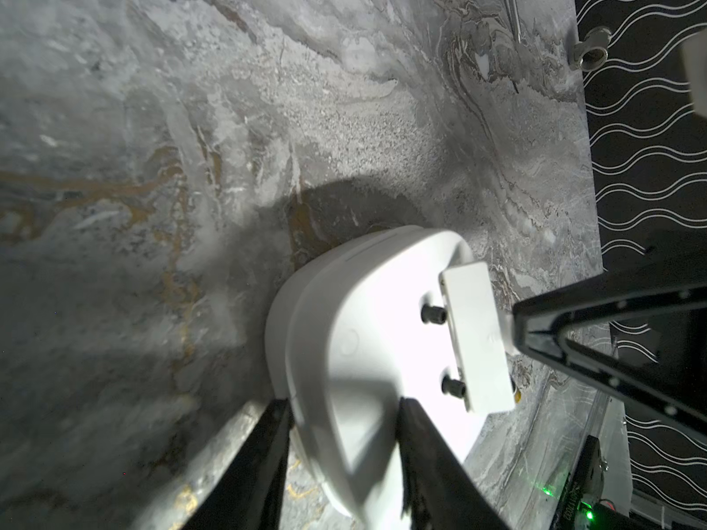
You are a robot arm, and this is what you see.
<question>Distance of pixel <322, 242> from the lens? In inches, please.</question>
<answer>Approx. 4.7 inches</answer>
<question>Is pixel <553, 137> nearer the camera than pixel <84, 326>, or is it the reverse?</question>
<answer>Pixel <84, 326></answer>
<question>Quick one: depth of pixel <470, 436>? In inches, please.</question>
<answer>Approx. 4.8 inches</answer>
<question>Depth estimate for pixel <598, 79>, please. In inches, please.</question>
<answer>Approx. 16.9 inches</answer>
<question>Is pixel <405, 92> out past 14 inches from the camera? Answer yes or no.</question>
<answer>No</answer>
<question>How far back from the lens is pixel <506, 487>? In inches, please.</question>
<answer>Approx. 9.1 inches</answer>
